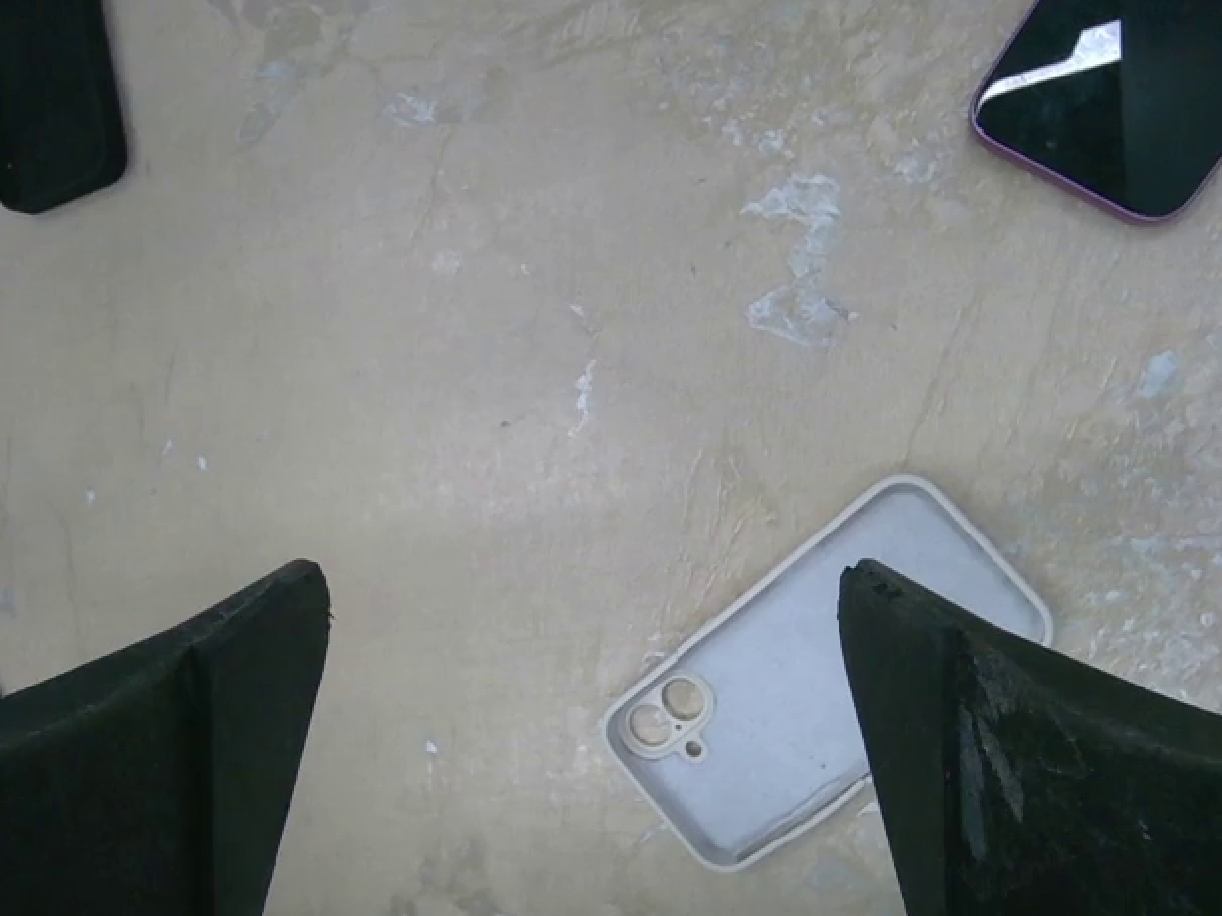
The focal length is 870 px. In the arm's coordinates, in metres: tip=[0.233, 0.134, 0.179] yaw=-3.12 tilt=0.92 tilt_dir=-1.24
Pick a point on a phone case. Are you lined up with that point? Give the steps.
Phone case: at (46, 153)
Going straight down, the gripper lands at: (762, 518)
Error right in the image: about -0.333 m
Error up in the image: about 0.164 m
Image right, in the arm's axes = (cos(yaw), sin(yaw)) = (cos(-3.12), sin(-3.12)) = (-1.000, -0.022)
Image up, in the arm's axes = (-sin(yaw), cos(yaw)) = (0.022, -1.000)
Move = error right * image right + error up * image up = -0.333 * (-1.000, -0.022) + 0.164 * (0.022, -1.000) = (0.337, -0.157) m
New position = tip + move = (0.233, 0.134) + (0.337, -0.157) = (0.570, -0.023) m
Length of the move = sqrt(0.337^2 + (-0.157)^2) = 0.372 m
Lined up (within 0.02 m)? 0.372 >= 0.02, so no
